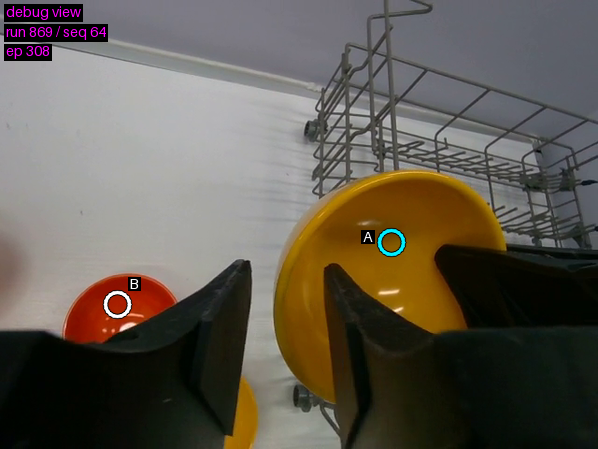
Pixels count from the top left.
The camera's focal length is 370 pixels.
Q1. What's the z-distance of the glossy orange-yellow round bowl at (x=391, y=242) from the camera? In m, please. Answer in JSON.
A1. {"value_m": 0.199}

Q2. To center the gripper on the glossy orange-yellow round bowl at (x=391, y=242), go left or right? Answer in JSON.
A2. {"value": "right"}

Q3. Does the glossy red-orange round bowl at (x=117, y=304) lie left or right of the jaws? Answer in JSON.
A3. {"value": "left"}

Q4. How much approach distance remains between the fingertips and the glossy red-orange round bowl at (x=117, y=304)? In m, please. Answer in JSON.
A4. {"value_m": 0.104}

